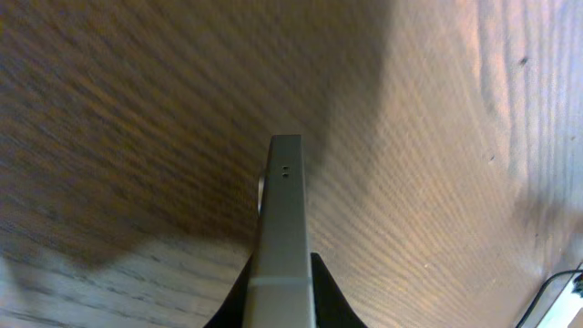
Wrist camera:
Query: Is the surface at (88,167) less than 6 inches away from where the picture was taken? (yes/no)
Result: Yes
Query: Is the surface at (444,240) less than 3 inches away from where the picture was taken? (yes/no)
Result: No
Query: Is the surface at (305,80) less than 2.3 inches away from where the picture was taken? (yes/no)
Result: No
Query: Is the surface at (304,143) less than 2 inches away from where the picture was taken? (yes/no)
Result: No
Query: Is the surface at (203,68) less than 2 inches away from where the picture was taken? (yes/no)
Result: No
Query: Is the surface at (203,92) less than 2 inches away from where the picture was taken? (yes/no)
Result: No
